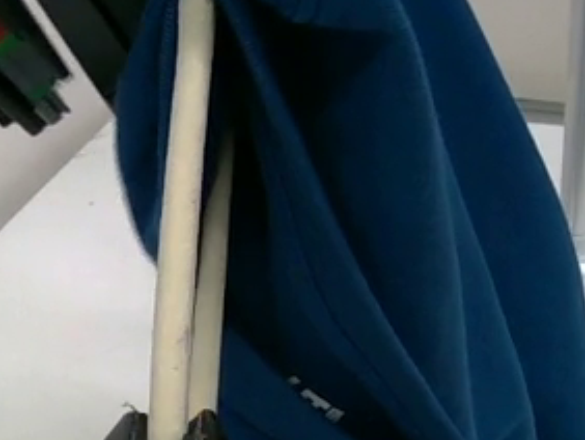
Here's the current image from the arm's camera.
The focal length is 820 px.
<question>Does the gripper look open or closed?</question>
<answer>It looks closed, or nearly so.</answer>
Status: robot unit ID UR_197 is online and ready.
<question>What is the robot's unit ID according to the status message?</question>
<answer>The robot's unit ID is UR_197.</answer>
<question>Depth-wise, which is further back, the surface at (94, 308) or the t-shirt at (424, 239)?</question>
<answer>the surface at (94, 308)</answer>
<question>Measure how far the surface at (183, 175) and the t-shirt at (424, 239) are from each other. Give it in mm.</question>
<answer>66 mm</answer>
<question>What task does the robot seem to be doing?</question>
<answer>It seems to be handling or hanging up a blue garment.</answer>
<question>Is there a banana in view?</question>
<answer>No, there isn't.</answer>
